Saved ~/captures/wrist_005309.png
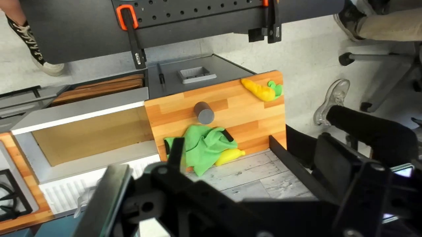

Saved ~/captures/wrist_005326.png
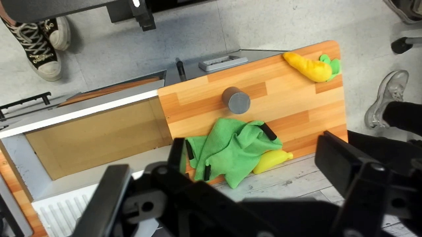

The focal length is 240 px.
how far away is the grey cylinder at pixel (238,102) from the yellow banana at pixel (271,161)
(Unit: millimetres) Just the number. 168
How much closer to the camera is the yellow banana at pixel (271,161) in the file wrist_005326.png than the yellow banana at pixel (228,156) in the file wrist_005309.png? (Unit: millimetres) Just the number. 181
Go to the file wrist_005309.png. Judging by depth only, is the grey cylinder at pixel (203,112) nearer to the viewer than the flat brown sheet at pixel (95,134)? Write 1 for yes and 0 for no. 1
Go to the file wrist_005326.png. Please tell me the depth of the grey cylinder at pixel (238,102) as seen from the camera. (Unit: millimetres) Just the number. 462
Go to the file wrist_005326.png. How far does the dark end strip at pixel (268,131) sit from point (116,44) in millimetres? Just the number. 750
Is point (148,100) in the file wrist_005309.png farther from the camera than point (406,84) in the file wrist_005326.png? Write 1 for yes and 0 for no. 0
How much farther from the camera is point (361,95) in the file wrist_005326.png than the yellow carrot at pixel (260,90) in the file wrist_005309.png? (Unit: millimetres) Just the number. 475
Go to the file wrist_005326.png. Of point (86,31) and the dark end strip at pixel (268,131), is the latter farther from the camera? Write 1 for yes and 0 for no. 0
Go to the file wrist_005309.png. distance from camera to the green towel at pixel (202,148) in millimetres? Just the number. 687
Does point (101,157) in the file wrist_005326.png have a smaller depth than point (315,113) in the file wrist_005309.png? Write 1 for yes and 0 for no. 1
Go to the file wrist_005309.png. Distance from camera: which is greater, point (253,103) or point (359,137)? point (359,137)
